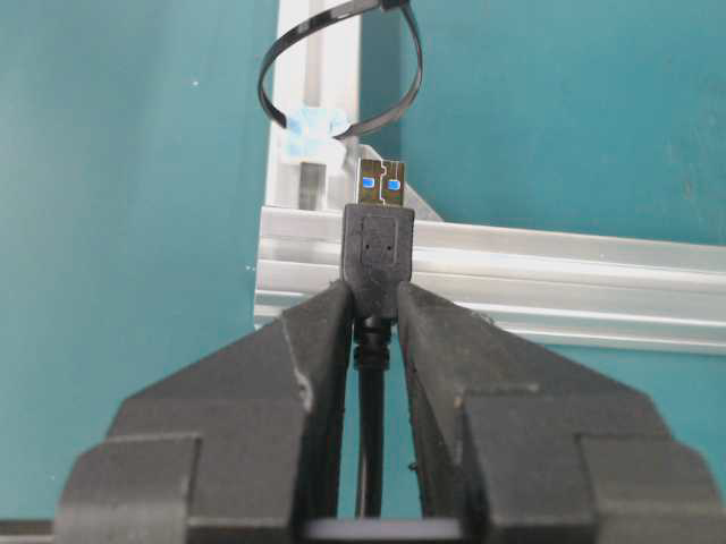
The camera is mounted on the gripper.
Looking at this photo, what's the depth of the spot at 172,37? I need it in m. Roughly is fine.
Depth: 0.29 m.
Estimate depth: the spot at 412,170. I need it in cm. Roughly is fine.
28 cm from the camera.
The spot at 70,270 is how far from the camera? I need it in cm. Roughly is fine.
Approximately 25 cm.
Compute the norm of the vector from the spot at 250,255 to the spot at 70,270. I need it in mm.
approx 60 mm
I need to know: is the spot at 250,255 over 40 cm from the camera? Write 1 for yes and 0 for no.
0
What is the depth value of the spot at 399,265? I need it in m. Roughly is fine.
Estimated at 0.16 m.
